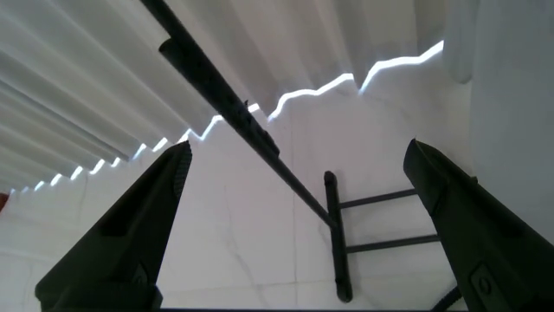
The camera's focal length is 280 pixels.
Input: How far is it from the surface at 112,185 over to the surface at 222,45 in m? Answer in a sentence.
Output: In the real scene, the surface at 112,185 and the surface at 222,45 are separated by 1.05 metres, point to point.
Input: What's the depth to the surface at 177,132 in m? Answer in a sentence.
Output: The scene depth at the surface at 177,132 is 1.44 metres.
Input: Give the 3D distance separating the surface at 177,132 and the surface at 82,110. Measure in m. Answer in a sentence.
Output: The surface at 177,132 and the surface at 82,110 sit about 0.43 metres from each other.
